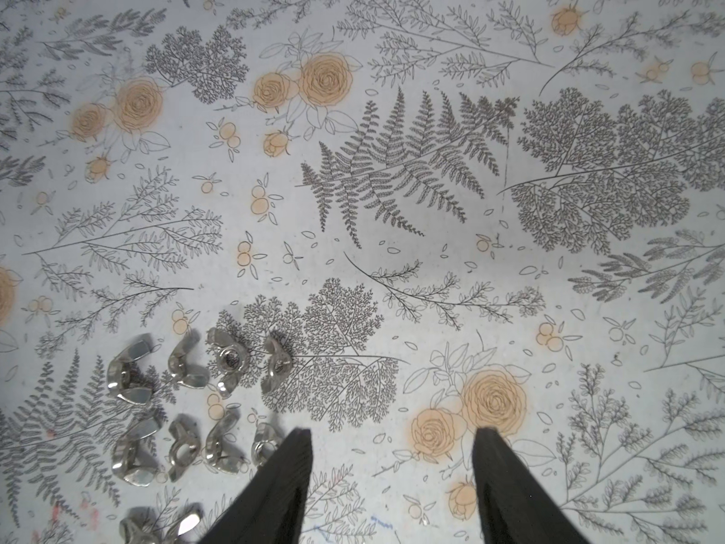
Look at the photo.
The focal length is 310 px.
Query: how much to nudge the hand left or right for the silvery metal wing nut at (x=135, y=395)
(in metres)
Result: 0.168 to the left
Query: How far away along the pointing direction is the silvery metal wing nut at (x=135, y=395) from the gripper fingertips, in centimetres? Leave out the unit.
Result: 8.0
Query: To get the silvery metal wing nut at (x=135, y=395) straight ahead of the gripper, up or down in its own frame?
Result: down
